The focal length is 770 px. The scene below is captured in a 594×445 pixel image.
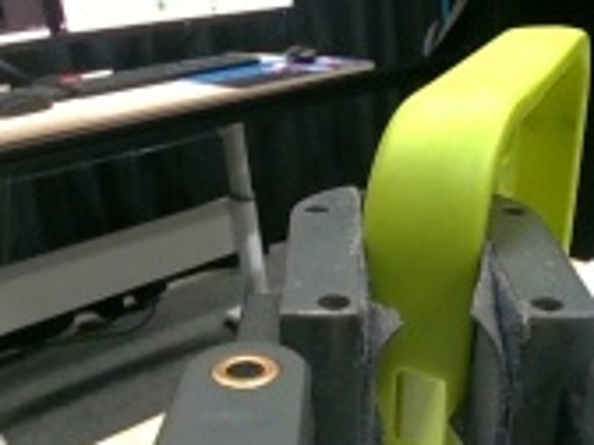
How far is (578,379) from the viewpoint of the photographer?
0.081 metres

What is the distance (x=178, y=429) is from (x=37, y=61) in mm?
1784

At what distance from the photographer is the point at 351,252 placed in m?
0.097

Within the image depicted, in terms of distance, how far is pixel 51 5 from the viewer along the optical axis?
5.565ft

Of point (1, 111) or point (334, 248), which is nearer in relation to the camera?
point (334, 248)

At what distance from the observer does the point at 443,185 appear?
0.097 metres

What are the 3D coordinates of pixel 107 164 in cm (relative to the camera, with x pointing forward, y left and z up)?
(215.3, 50.7, 15.3)

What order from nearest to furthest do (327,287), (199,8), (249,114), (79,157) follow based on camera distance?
(327,287) < (79,157) < (249,114) < (199,8)

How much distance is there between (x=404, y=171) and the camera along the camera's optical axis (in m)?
0.099

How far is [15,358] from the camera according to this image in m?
2.156

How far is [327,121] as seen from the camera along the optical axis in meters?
2.653

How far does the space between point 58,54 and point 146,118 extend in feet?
1.945

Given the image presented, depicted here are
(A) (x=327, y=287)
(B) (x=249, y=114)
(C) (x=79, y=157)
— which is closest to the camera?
(A) (x=327, y=287)

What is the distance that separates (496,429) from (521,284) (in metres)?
0.017

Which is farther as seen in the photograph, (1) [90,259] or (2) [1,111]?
(1) [90,259]

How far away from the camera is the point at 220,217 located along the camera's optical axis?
2036 millimetres

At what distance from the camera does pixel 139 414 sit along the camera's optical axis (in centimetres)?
179.7

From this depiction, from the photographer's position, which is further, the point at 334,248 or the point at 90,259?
the point at 90,259

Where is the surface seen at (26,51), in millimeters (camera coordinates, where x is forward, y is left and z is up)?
(1686, 560, 354)

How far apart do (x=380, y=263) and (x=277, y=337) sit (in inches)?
0.71

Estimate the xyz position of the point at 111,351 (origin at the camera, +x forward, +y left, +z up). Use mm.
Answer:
(2139, 506, -360)

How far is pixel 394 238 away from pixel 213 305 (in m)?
2.281

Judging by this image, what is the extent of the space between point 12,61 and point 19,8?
0.355 ft
